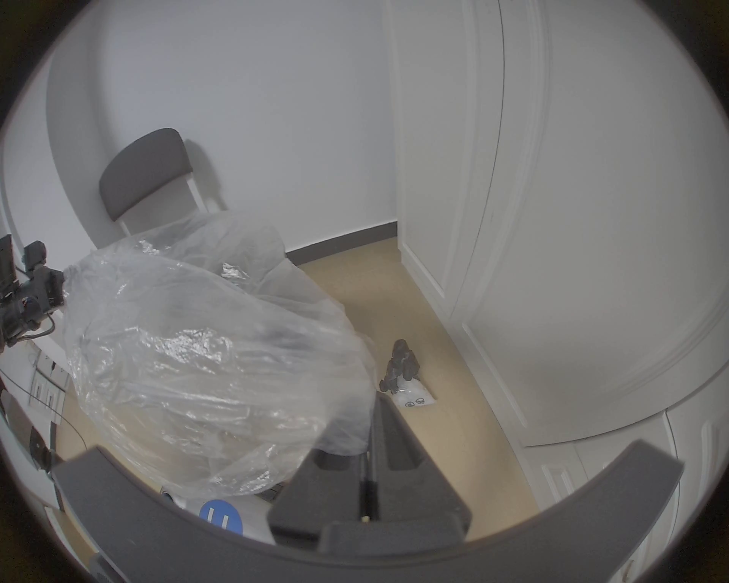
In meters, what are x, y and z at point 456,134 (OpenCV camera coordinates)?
(0.171, -0.289, 0.277)

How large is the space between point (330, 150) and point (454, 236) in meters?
0.59

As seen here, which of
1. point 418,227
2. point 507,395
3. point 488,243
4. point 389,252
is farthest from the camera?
point 389,252

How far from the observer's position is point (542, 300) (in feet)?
0.77

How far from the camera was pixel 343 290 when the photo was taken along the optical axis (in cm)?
82.6

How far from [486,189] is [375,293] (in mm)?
571

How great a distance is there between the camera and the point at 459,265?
434mm

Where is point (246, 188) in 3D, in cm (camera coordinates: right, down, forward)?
(-46.3, -41.1, 64.6)

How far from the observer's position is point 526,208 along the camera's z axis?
21.5 cm

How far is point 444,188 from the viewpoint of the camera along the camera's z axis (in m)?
0.39

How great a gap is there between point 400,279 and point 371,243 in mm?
307

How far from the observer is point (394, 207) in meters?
0.92

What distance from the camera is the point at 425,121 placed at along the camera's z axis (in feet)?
1.10

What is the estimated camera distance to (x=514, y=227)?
250 mm

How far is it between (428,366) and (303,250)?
0.76 metres

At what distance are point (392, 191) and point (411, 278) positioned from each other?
414 millimetres

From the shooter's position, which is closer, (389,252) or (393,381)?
(393,381)

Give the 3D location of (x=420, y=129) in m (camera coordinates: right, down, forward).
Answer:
(0.133, -0.380, 0.364)

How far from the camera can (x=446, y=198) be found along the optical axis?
0.39m

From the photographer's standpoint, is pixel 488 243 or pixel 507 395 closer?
pixel 488 243

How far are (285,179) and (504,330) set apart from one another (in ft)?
2.82

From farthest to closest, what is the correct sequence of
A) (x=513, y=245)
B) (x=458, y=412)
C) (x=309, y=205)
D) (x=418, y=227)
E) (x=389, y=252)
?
(x=389, y=252)
(x=309, y=205)
(x=418, y=227)
(x=458, y=412)
(x=513, y=245)
